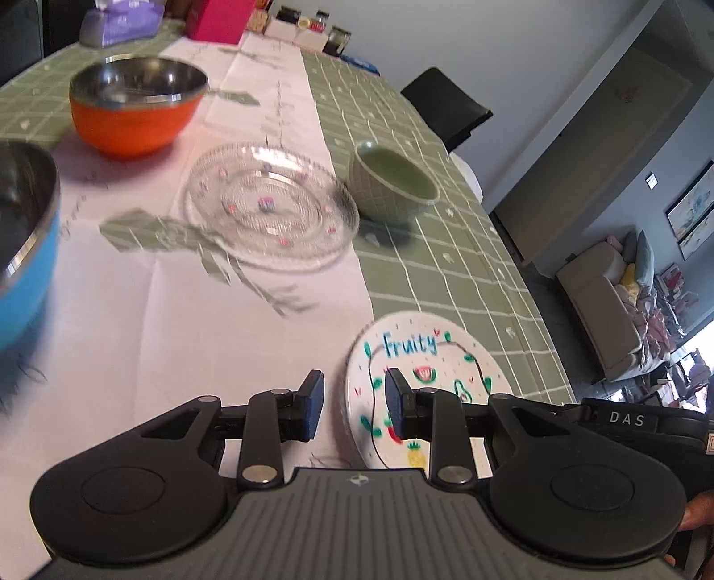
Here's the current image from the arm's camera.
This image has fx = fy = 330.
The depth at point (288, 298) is 0.218 m.
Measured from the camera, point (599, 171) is 1.834 m away.
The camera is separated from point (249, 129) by 0.332 m.
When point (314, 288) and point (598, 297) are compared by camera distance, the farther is point (598, 297).
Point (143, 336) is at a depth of 0.153 m.
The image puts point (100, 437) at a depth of 0.112 m.
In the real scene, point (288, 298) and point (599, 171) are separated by 2.612 m, point to point.
